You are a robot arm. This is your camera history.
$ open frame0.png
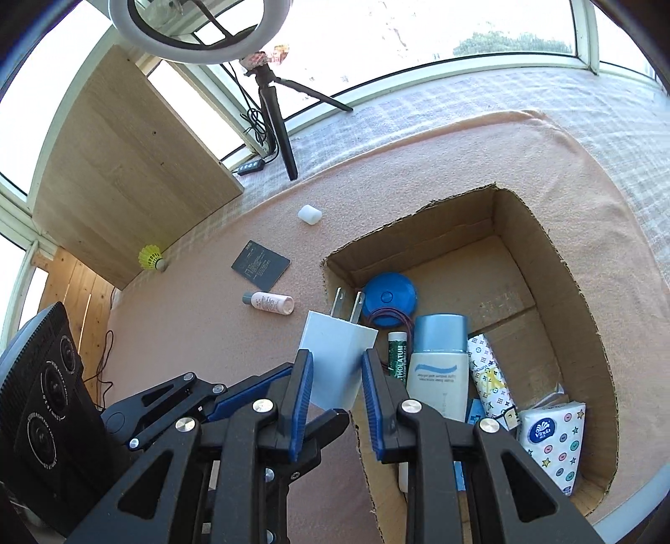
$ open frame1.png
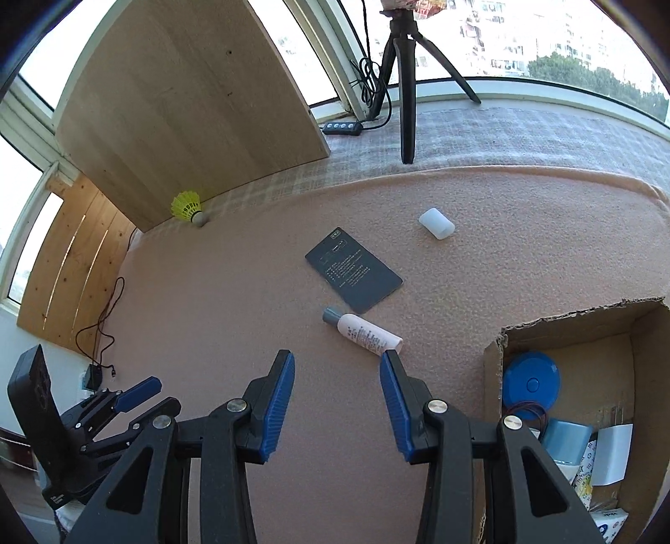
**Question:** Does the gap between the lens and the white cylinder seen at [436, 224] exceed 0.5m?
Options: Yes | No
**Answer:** No

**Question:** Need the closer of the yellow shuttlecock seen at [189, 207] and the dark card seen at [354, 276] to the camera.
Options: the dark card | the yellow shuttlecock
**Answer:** the dark card

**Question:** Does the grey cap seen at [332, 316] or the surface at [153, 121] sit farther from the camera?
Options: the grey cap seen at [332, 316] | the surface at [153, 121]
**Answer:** the surface at [153, 121]

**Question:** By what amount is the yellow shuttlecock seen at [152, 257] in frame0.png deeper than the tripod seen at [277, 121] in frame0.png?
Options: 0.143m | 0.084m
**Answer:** 0.143m

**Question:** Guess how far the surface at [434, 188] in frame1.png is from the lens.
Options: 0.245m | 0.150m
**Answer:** 0.245m

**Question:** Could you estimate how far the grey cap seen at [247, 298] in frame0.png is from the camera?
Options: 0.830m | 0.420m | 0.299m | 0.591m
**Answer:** 0.299m

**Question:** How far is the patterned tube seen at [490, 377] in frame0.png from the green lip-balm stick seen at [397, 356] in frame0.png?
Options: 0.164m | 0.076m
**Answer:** 0.076m

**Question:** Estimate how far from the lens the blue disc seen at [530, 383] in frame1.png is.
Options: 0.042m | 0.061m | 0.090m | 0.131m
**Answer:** 0.131m

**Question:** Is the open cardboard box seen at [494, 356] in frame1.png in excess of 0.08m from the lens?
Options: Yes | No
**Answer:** Yes

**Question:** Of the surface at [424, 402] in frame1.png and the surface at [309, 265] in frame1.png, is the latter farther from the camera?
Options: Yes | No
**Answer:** Yes

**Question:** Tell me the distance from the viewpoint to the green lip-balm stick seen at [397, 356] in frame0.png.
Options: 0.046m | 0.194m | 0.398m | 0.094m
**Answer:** 0.194m

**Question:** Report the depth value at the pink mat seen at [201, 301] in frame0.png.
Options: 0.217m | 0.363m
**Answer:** 0.363m

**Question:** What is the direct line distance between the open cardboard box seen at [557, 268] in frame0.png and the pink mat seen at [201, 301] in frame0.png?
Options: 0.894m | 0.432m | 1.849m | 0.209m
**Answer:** 0.432m

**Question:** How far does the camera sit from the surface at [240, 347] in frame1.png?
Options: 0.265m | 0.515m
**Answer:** 0.265m

